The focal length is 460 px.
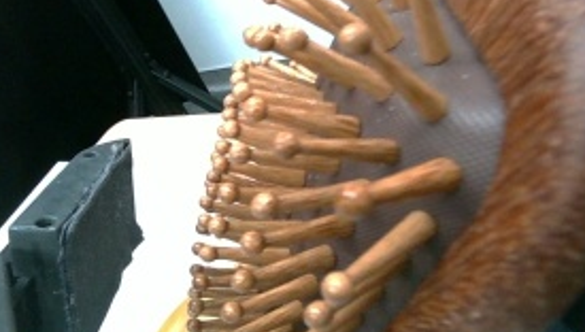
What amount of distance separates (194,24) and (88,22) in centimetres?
41.6

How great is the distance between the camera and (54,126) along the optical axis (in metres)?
1.37

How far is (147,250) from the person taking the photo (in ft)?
1.17

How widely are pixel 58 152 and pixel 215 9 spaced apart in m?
0.70

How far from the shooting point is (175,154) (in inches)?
17.61

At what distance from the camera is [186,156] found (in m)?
0.43

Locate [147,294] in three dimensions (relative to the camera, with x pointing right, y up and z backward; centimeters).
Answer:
(-10.3, -9.1, -32.3)

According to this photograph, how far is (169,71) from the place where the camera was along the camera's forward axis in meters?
1.49

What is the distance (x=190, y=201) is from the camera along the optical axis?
380mm

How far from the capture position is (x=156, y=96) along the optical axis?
4.840 ft

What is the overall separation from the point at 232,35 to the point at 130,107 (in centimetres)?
44.1

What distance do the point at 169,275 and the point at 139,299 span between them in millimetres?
26

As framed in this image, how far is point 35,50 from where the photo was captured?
50.48 inches

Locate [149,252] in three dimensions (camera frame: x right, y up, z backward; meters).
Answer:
(-0.111, -0.067, -0.354)

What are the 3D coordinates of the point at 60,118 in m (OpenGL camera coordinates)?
(-0.732, 0.150, -1.382)

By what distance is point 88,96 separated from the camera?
4.749 feet

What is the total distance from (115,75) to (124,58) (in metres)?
0.16
